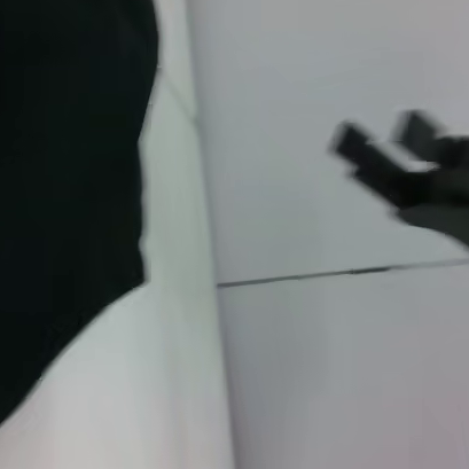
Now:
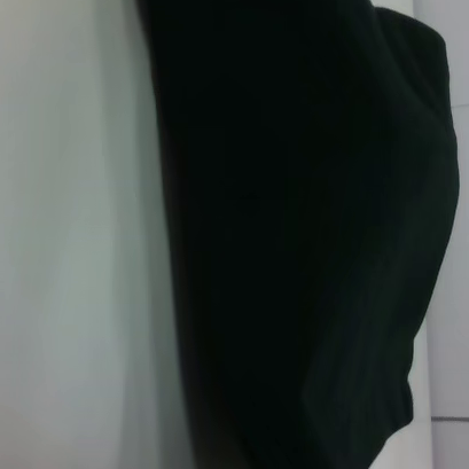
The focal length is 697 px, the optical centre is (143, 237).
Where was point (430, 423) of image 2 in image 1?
[216, 289]
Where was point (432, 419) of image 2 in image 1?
[218, 285]
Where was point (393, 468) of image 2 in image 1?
[164, 334]
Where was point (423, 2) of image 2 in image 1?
out of view
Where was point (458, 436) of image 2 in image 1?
[242, 297]
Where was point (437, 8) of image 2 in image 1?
out of view
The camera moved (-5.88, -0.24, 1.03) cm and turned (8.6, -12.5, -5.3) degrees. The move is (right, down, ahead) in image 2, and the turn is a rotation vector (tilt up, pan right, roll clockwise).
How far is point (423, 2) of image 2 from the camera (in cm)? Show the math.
Match in image 1: out of view, so can't triangulate
Depth by eye ≈ 94.8 cm
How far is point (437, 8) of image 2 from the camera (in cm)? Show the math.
Match in image 1: out of view, so can't triangulate
Depth by eye ≈ 93.6 cm
